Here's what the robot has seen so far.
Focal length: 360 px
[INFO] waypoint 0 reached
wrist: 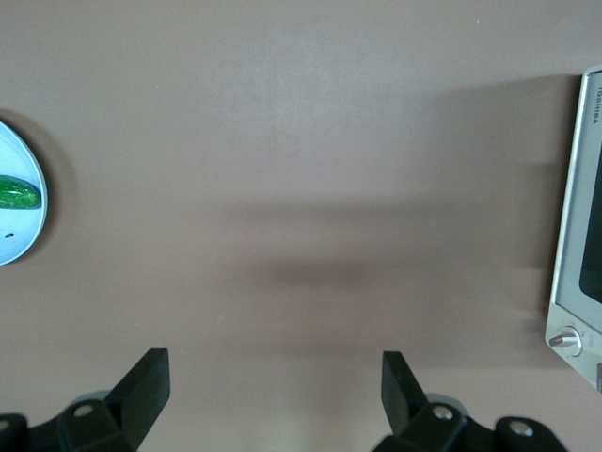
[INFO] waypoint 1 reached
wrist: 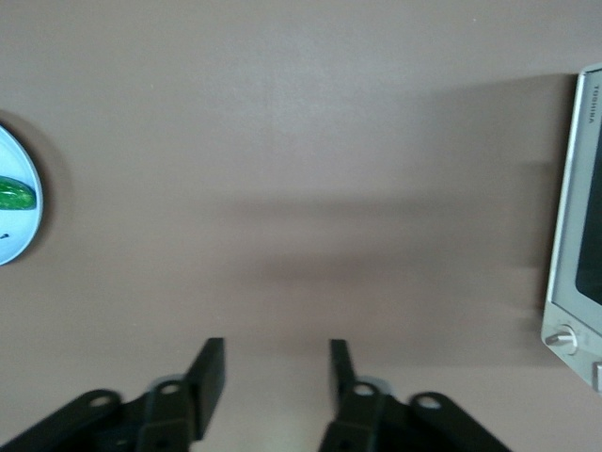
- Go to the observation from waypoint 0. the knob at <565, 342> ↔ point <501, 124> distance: 292 mm
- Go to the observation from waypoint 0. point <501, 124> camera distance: 473 mm
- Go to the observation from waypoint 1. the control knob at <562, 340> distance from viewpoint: 460 mm
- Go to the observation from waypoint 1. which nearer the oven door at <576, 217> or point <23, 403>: The oven door at <576, 217>
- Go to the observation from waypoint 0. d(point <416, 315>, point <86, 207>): 503 mm
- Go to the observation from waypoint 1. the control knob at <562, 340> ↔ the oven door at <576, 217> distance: 158 mm
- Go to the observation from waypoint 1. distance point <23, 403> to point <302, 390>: 460 mm
